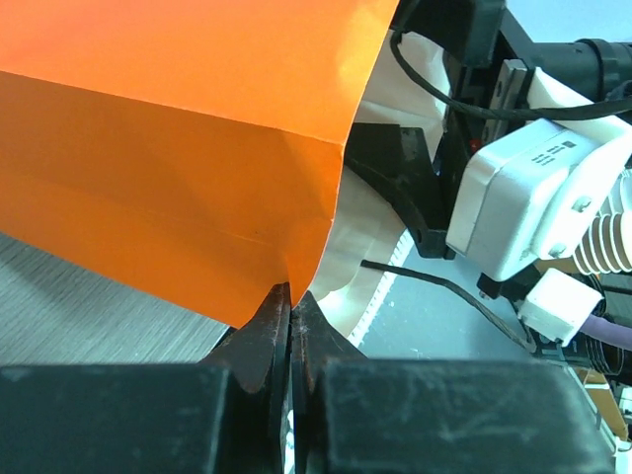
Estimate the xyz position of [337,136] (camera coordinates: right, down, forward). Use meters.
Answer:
(0.005, -0.024, 0.101)

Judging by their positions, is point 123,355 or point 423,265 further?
point 423,265

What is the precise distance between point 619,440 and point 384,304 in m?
0.67

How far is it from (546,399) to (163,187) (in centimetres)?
11.9

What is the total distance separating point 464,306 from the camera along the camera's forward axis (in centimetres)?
61.5

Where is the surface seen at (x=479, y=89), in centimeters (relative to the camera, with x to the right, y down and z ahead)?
(7.8, -7.1, 20.8)

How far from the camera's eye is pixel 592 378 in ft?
2.52

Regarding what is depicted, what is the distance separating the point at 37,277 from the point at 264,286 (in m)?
0.23

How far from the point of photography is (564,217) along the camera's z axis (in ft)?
0.43

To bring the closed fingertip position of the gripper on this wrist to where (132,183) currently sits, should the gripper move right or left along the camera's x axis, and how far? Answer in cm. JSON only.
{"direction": "left", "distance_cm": 4.9}

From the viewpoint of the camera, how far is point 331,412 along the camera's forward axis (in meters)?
0.03

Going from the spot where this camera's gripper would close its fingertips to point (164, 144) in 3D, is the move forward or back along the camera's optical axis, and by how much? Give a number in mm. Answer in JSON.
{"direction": "back", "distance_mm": 31}

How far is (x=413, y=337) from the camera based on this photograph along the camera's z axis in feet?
1.74

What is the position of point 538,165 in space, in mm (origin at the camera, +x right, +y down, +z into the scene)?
(64, -21, 126)

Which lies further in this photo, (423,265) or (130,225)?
(423,265)

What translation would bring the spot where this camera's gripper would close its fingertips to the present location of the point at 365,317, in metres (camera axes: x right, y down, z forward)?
(0.065, 0.072, 0.335)

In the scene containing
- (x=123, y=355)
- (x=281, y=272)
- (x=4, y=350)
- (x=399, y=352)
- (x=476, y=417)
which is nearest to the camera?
(x=476, y=417)

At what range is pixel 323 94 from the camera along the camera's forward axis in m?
0.11

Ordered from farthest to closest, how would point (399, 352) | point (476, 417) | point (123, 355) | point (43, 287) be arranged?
1. point (399, 352)
2. point (123, 355)
3. point (43, 287)
4. point (476, 417)

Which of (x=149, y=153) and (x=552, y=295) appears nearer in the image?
(x=149, y=153)

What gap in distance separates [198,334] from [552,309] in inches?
11.01

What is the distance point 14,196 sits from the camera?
6.94 inches

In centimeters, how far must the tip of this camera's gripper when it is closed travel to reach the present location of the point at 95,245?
8.5

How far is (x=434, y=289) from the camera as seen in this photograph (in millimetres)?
575

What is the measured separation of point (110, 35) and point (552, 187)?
13.7 centimetres

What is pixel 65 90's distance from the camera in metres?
0.12
